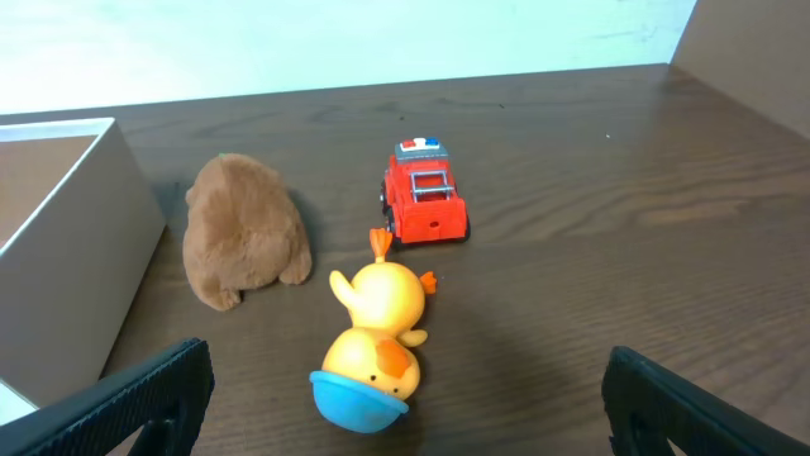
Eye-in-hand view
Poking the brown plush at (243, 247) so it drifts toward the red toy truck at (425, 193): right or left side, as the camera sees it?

left

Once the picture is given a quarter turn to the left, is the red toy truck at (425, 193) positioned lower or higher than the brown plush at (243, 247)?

higher

